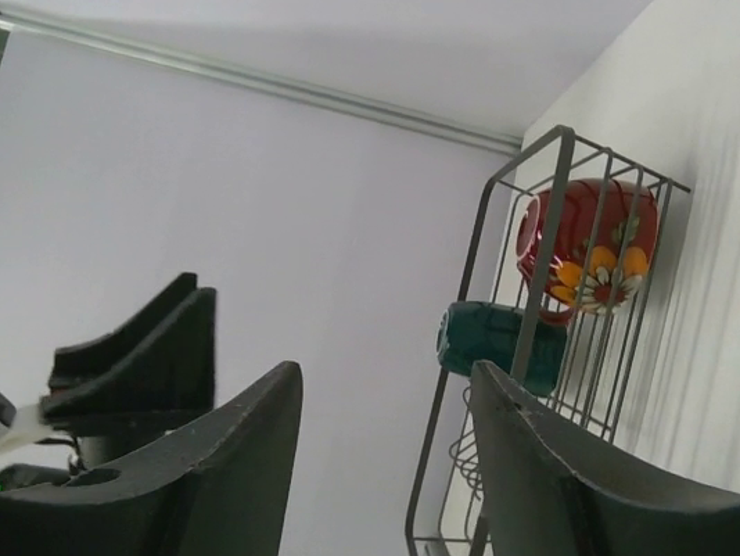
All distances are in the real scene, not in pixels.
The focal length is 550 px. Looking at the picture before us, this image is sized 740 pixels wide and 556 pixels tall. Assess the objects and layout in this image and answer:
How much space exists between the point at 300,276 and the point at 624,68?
0.605 meters

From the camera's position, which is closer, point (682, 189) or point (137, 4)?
point (682, 189)

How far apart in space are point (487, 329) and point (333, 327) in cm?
50.7

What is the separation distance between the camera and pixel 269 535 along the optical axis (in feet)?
0.365

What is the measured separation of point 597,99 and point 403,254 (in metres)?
0.437

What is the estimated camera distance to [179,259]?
0.972 meters

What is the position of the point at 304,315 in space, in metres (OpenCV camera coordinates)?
(-0.116, 0.067, 0.971)

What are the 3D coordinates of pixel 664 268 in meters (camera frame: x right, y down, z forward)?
(0.231, -0.008, 0.412)

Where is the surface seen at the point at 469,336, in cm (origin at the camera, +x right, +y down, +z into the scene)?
(9.2, 5.4, 49.7)

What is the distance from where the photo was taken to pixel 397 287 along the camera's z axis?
978 mm

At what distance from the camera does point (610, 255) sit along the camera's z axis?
38.5cm

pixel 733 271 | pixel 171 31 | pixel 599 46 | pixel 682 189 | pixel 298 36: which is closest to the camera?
pixel 733 271

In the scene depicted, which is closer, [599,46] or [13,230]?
[599,46]

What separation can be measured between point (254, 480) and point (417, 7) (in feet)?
2.249

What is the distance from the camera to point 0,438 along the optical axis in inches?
13.53

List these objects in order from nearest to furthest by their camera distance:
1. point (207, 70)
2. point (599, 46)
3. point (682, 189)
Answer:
1. point (682, 189)
2. point (599, 46)
3. point (207, 70)

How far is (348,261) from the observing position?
3.213ft

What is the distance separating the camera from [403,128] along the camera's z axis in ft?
3.252

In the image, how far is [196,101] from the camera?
99.0 cm

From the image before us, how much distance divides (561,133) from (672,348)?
0.172m

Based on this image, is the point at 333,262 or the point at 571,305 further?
the point at 333,262

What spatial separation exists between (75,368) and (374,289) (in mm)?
607

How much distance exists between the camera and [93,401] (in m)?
0.331
